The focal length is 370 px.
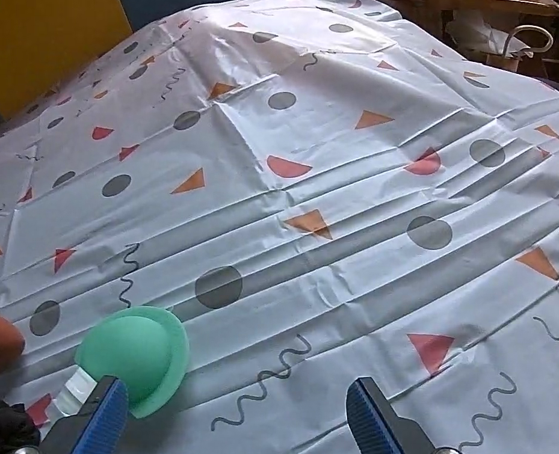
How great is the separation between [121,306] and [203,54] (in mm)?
334

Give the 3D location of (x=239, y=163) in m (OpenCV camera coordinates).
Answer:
(-0.032, -0.054, 0.306)

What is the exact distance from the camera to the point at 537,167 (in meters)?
0.25

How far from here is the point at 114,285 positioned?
9.47 inches

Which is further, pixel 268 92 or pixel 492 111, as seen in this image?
pixel 268 92

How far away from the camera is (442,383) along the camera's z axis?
164 mm

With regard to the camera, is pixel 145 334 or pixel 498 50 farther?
pixel 498 50

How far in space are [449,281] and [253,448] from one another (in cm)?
14.6

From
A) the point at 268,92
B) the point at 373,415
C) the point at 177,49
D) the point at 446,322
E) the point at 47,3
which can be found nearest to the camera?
the point at 373,415

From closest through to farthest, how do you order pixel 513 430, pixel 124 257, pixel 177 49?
pixel 513 430 < pixel 124 257 < pixel 177 49

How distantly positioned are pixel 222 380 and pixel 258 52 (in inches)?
13.91

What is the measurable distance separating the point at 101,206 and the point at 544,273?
35.2 cm

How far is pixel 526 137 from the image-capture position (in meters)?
0.27

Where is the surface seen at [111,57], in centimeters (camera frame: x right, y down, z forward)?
(-31.1, -34.3, 61.4)

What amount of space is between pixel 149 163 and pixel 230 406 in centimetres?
24.4

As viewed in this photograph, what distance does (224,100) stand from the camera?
0.37 meters

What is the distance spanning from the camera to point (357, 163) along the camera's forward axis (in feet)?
0.93

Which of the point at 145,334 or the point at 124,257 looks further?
the point at 124,257

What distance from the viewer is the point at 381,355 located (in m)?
0.18

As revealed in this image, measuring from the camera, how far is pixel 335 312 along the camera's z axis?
203 millimetres

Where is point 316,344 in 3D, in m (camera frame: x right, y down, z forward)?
(0.021, 0.062, 0.191)

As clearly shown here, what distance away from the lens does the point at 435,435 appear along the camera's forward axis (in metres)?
0.15

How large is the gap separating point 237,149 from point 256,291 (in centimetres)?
14.7
